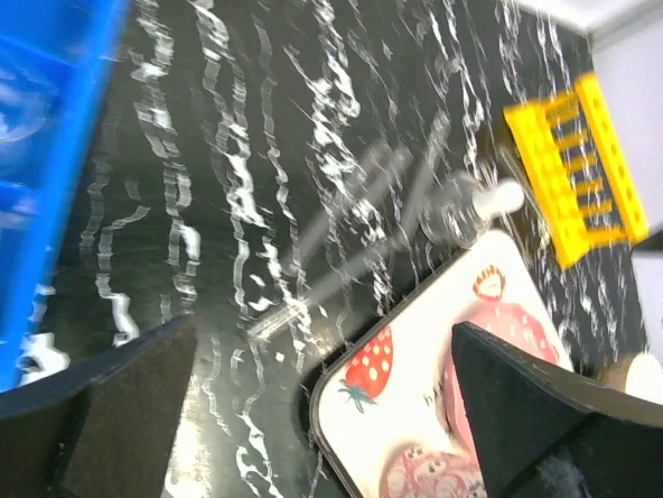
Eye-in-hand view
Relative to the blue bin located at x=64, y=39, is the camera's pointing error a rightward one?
yes
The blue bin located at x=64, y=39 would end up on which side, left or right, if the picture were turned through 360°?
left
